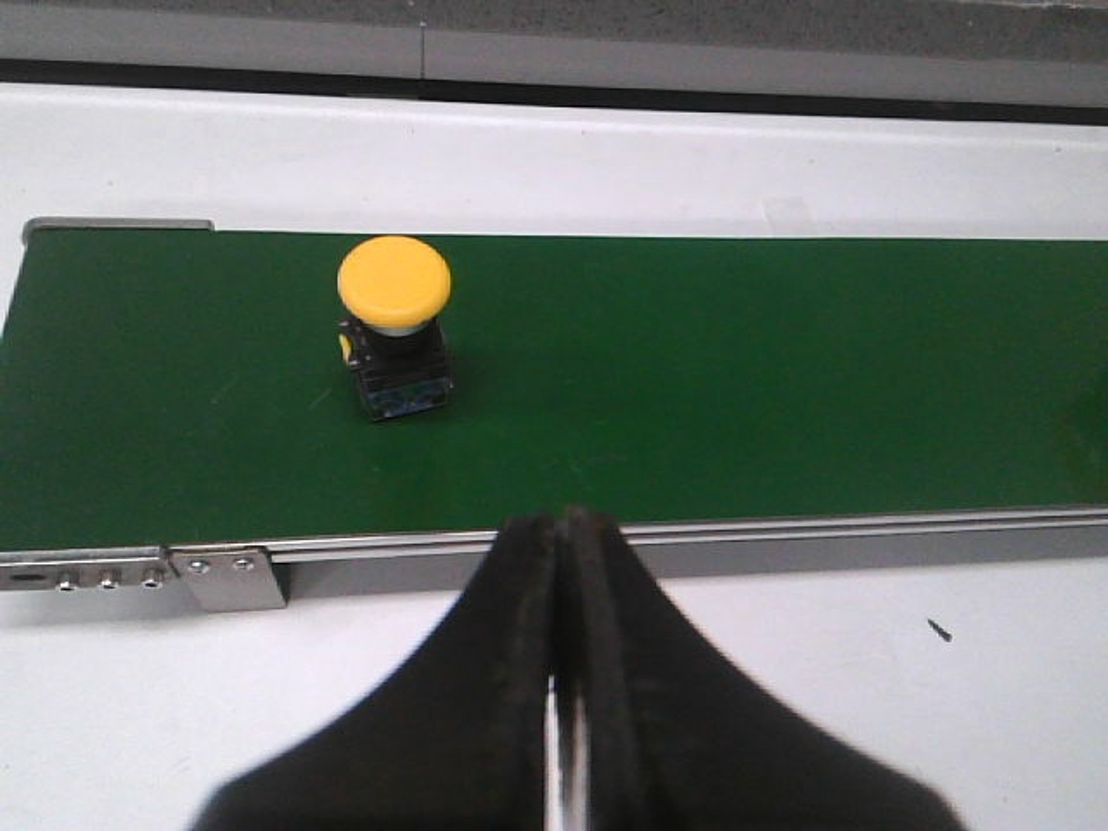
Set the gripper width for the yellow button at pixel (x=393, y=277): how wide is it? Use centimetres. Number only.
3.7
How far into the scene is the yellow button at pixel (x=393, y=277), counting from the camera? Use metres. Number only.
0.286
